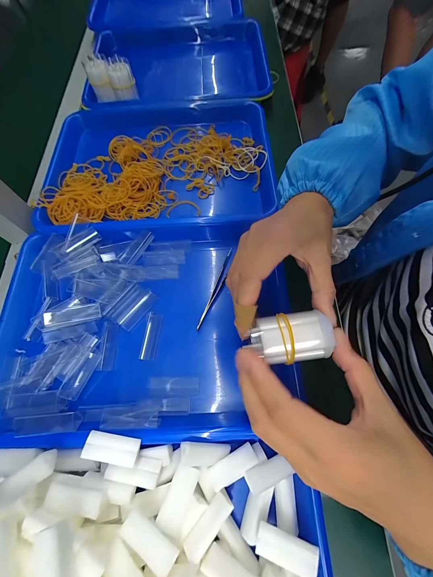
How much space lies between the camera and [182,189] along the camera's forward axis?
1.194ft

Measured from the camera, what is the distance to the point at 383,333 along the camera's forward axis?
0.25 meters

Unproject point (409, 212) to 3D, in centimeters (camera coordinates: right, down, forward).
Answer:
(16.5, -6.5, 20.7)

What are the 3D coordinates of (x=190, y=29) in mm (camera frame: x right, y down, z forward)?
(-54, -530, 495)

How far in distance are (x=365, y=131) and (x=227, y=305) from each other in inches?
9.22

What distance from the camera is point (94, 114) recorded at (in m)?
0.40

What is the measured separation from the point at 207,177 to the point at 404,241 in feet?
0.90

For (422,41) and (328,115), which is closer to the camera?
(422,41)

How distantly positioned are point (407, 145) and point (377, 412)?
270mm

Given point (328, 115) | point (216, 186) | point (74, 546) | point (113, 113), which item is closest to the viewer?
point (74, 546)

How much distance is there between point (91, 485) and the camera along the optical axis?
0.20 meters

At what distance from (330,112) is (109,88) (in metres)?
1.54

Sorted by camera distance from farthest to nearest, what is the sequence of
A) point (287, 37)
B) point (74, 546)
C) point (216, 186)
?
point (287, 37), point (216, 186), point (74, 546)

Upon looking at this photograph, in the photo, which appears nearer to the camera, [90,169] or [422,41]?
[90,169]

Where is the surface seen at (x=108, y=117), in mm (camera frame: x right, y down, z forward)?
(-182, -288, 407)

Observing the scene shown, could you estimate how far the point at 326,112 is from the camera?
58.37 inches

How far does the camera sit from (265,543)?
0.631 ft

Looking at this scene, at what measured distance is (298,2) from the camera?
33.32 inches

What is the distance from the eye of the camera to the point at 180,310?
301mm

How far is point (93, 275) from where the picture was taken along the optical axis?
0.31 m

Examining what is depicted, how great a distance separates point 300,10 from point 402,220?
3.725 feet

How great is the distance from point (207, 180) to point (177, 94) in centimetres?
31.9

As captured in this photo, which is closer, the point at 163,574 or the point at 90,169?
the point at 163,574
